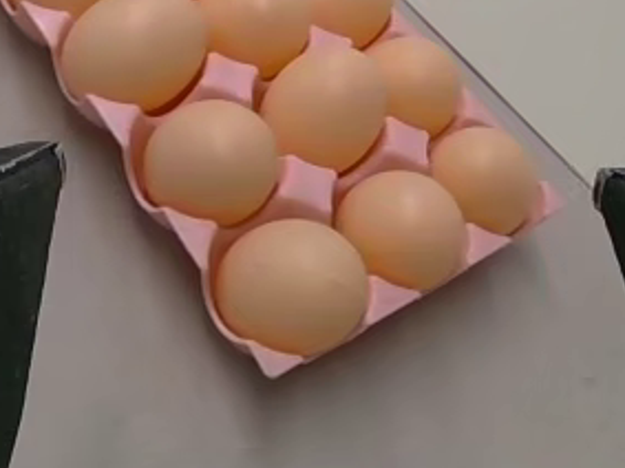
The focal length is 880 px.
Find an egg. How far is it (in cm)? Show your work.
Pixel: (292, 283)
Endpoints: (221, 261), (366, 310)
Apparent size = sqrt((366 - 221)^2 + (310 - 261)^2) = 153 px
True size: about 4.3 cm
Depth = focal length * true size / apparent size = 880 * 4.3 / 153 = 24.7 cm
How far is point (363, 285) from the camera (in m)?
0.244
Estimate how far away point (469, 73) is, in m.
0.390
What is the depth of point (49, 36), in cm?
28.4
